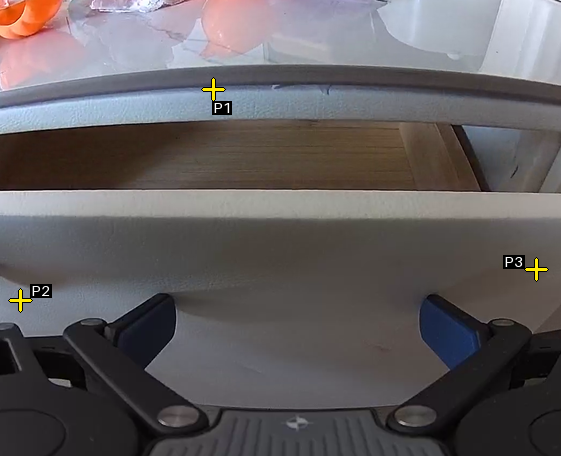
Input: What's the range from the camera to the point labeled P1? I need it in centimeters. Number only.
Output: 12.8
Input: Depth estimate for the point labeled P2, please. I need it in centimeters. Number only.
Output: 13.9
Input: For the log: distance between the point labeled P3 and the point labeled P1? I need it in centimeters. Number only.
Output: 12.4
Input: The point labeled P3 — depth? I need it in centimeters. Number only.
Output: 11.2
